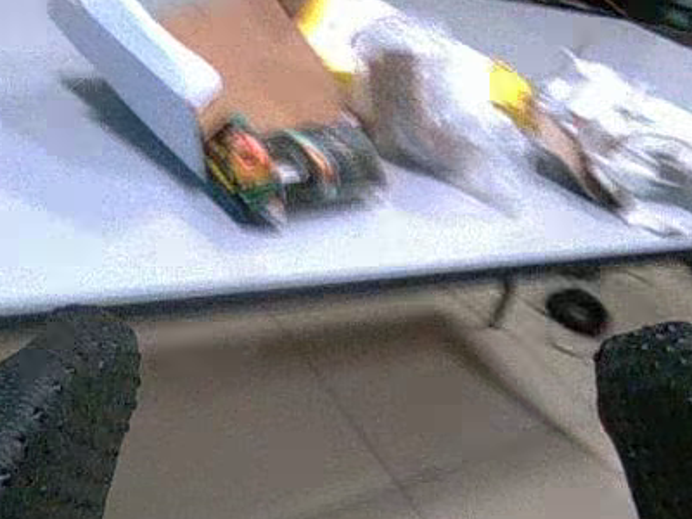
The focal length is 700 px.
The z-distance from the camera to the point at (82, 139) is 35.2 cm.
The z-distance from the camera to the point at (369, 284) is 32.3 cm.
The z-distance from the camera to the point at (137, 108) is 33.6 cm.
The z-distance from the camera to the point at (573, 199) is 46.4 cm.
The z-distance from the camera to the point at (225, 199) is 33.8 cm.
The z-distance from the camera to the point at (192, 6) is 44.2 cm.
